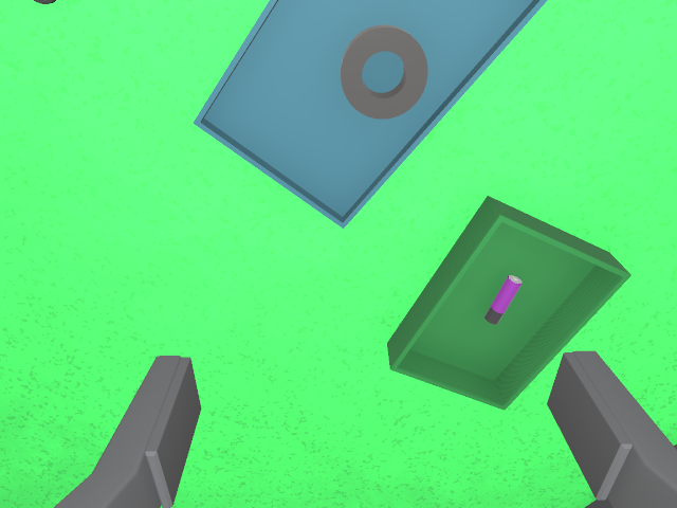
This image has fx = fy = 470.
[request] Does the battery at (x=502, y=300) fall at a range of less than 20 cm from the camera? Return a boolean.
[reply] false
[request] What depth would a depth sensor at the camera report for the tray at (x=309, y=109)? Report lengths in cm.
[reply] Roughly 36.6 cm from the viewpoint.
[request] What is the depth value of the spot at (x=467, y=404)? Report lengths in cm.
[reply] It's roughly 53.7 cm from the lens.
